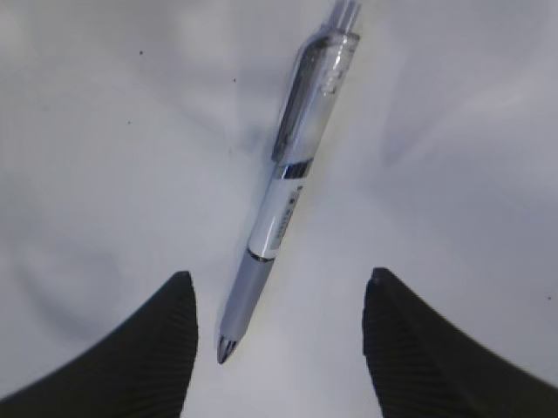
(1) How would the gripper need to translate, in its own coordinates, for its tips to touch the pen? In metres, please. Return JSON. Count right and down and forward as positive.
Solution: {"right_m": 0.017, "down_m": -0.056, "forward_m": 0.044}
